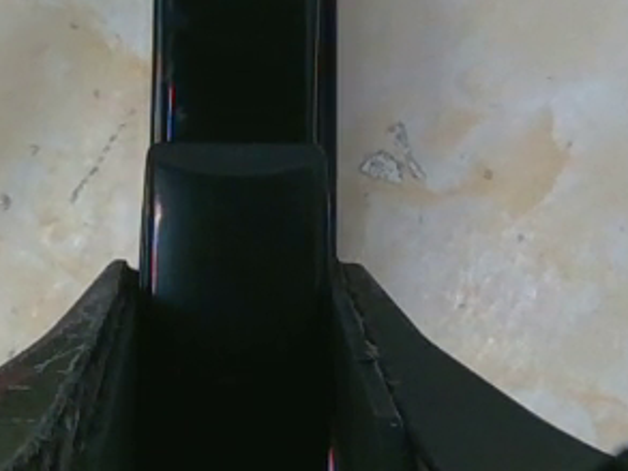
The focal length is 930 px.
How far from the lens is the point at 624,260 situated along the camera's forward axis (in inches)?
7.20

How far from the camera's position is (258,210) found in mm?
126

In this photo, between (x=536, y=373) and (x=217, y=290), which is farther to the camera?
(x=536, y=373)

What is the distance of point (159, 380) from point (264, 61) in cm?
4.7

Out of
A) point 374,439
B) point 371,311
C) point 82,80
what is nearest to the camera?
point 374,439

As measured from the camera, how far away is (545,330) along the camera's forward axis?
18.5 centimetres

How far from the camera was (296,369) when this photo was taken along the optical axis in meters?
0.126

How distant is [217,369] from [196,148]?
30 millimetres

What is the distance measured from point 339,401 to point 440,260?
0.059m

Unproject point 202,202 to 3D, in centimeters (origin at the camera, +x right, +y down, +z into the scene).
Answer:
(-1.5, -0.5, 12.4)

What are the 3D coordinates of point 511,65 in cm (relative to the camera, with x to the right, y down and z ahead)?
(3.7, -3.3, 17.6)

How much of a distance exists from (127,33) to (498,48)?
7.1cm

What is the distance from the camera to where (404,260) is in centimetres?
18.2

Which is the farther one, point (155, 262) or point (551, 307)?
point (551, 307)

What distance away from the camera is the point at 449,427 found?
85 mm

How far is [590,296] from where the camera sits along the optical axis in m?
0.184

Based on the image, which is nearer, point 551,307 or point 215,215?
point 215,215

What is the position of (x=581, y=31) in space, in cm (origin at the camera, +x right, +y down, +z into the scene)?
(5.1, -3.9, 17.5)

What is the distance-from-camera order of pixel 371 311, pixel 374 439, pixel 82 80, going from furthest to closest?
pixel 82 80 > pixel 371 311 > pixel 374 439

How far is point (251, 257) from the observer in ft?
0.412

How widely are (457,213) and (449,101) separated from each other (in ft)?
0.071

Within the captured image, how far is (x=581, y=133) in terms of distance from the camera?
179 mm

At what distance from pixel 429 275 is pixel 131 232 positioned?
59 mm
